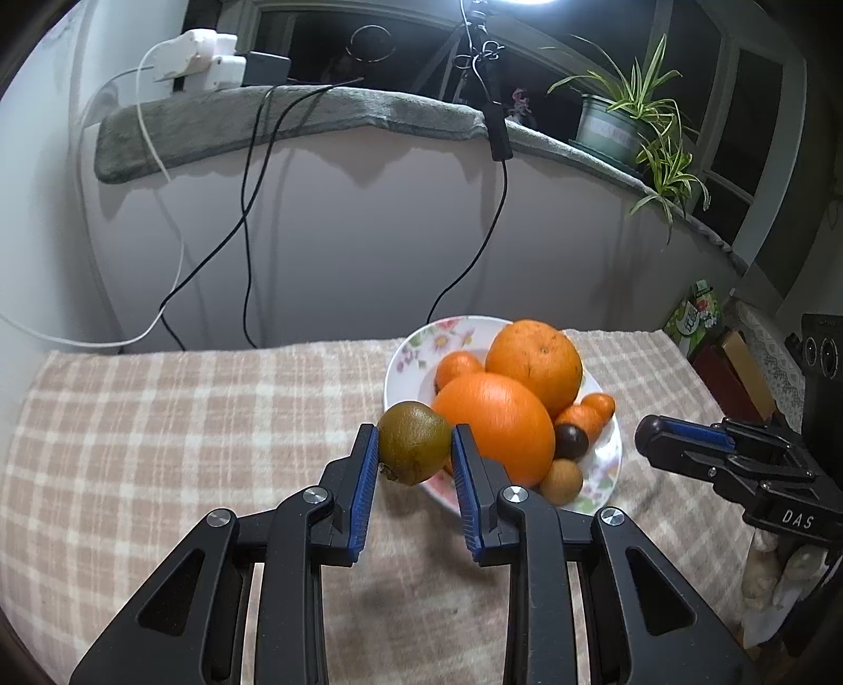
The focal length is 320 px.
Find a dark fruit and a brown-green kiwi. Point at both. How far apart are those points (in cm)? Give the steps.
Dark fruit: at (570, 441), depth ≈ 16.7 cm
Brown-green kiwi: at (414, 441), depth ≈ 11.4 cm
Offset across the image ≈ 9.3 cm
Depth offset = 16.7 − 11.4 = 5.3 cm
Distance = √(offset across the image² + depth offset²) = √(9.3² + 5.3²) = 10.7 cm
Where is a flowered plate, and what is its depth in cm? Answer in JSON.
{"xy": [417, 348], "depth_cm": 23.0}
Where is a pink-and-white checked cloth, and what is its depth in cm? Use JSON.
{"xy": [158, 448], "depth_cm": 15.3}
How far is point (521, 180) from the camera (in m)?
0.35
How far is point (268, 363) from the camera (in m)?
0.23
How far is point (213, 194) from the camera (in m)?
0.27
